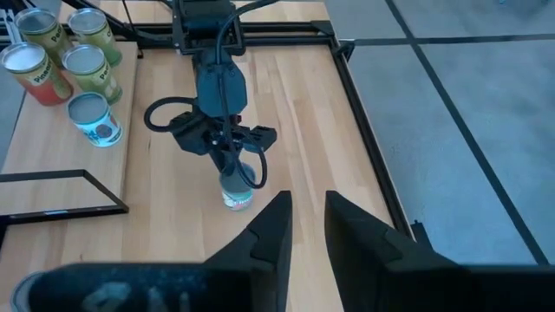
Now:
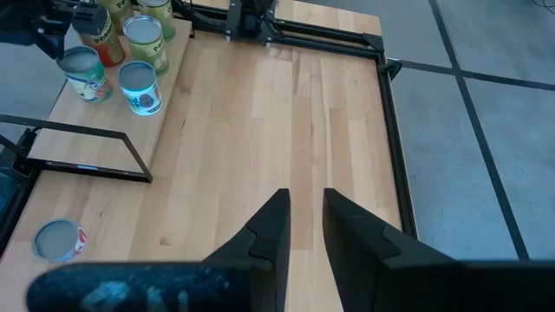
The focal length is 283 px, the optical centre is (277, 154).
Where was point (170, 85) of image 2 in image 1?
[127, 110]
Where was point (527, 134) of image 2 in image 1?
[487, 87]
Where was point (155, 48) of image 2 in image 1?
[102, 76]
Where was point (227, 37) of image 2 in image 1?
[177, 51]
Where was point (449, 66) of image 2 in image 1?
[403, 36]
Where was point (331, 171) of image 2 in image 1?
[307, 162]
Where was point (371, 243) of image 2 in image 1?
on the gripper
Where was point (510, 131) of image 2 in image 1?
[471, 87]
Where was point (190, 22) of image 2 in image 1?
[135, 43]
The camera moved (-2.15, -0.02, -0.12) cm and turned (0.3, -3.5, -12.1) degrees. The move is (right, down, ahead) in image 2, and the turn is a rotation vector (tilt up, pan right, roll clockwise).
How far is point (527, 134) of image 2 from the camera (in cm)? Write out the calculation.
Same point in image 1: (487, 87)
Lens distortion: small
With the camera's turn undone = (487, 87) rotated by (-0.3, 3.5, 12.1) degrees = (525, 135)
Shift in x = 525 - 527 = -2 px, too small to triangulate
Depth by eye ~ 199.1 cm
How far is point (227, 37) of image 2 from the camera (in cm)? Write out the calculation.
Same point in image 1: (177, 51)
Lens distortion: small
With the camera's turn undone = (177, 51) rotated by (-0.3, 3.5, 12.1) degrees = (219, 38)
Shift in x = 219 - 227 = -8 px, too small to triangulate
Depth by eye ~ 73.8 cm
